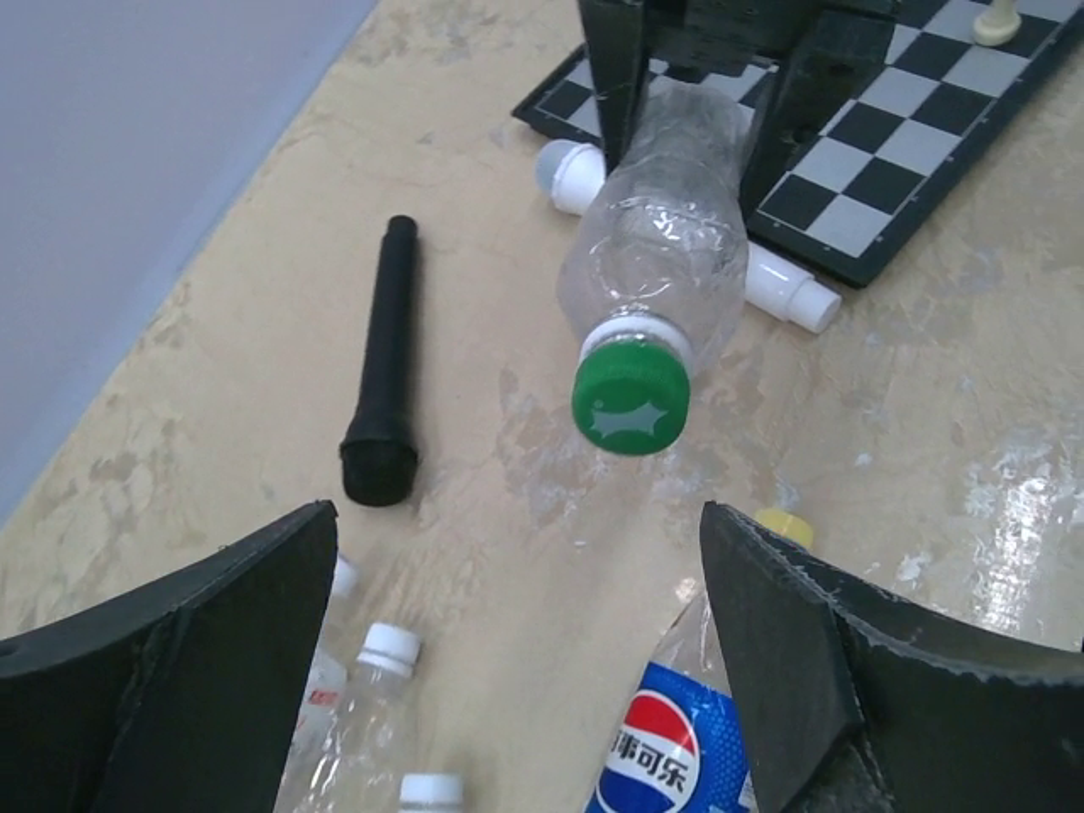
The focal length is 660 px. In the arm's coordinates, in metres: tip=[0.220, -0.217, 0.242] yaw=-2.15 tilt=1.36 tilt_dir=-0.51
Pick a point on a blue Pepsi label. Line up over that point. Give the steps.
Blue Pepsi label: pixel (674, 757)
Where the gripper would land: (661, 648)
Offset right in the picture ≈ 0.003 m
Offset up in the picture ≈ -0.046 m
Picture right, in the arm's axes = (cos(yaw), sin(yaw)) = (cos(-2.15), sin(-2.15)) = (-0.547, -0.837)
Picture up, in the arm's axes = (-sin(yaw), cos(yaw)) = (0.837, -0.547)
Move = offset right × picture right + offset up × picture up = 0.003 × (-0.547, -0.837) + (-0.046) × (0.837, -0.547) = (-0.040, 0.023) m
New position = tip + move = (0.220, -0.217) + (-0.040, 0.023) = (0.180, -0.194) m
Length of the move = √((-0.040)² + 0.023²) = 0.046 m
Lined up to begin with (within 0.02 m)? 0.046 ≥ 0.02, so no
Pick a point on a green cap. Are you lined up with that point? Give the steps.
Green cap: pixel (630, 393)
Where the gripper would land: (661, 648)
Offset right in the picture ≈ 0.027 m (as if seen from straight overhead; perspective puts the point's pixel left of the landing spot)
Offset up in the picture ≈ 0.031 m
Picture right, in the arm's axes = (cos(yaw), sin(yaw)) = (cos(-2.15), sin(-2.15)) = (-0.547, -0.837)
Picture up, in the arm's axes = (-sin(yaw), cos(yaw)) = (0.837, -0.547)
Move = offset right × picture right + offset up × picture up = 0.027 × (-0.547, -0.837) + 0.031 × (0.837, -0.547) = (0.011, -0.040) m
New position = tip + move = (0.220, -0.217) + (0.011, -0.040) = (0.231, -0.257) m
Length of the move = √(0.011² + (-0.040)²) = 0.041 m
Lined up (within 0.02 m)? 0.041 ≥ 0.02, so no
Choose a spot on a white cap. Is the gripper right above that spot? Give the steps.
White cap: pixel (393, 647)
Where the gripper would land: (661, 648)
Offset right in the picture ≈ -0.145 m
Offset up in the picture ≈ 0.010 m
Picture right, in the arm's axes = (cos(yaw), sin(yaw)) = (cos(-2.15), sin(-2.15)) = (-0.547, -0.837)
Picture up, in the arm's axes = (-sin(yaw), cos(yaw)) = (0.837, -0.547)
Move = offset right × picture right + offset up × picture up = -0.145 × (-0.547, -0.837) + 0.010 × (0.837, -0.547) = (0.088, 0.116) m
New position = tip + move = (0.220, -0.217) + (0.088, 0.116) = (0.308, -0.101) m
Length of the move = √(0.088² + 0.116²) = 0.146 m
Lined up (within 0.02 m)? 0.146 ≥ 0.02, so no
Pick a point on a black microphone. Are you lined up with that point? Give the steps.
Black microphone: pixel (378, 449)
Where the gripper would land: (661, 648)
Offset right in the picture ≈ -0.161 m
Offset up in the picture ≈ 0.123 m
Picture right, in the arm's axes = (cos(yaw), sin(yaw)) = (cos(-2.15), sin(-2.15)) = (-0.547, -0.837)
Picture up, in the arm's axes = (-sin(yaw), cos(yaw)) = (0.837, -0.547)
Move = offset right × picture right + offset up × picture up = -0.161 × (-0.547, -0.837) + 0.123 × (0.837, -0.547) = (0.191, 0.067) m
New position = tip + move = (0.220, -0.217) + (0.191, 0.067) = (0.411, -0.150) m
Length of the move = √(0.191² + 0.067²) = 0.202 m
Lined up (within 0.02 m)? 0.202 ≥ 0.02, so no
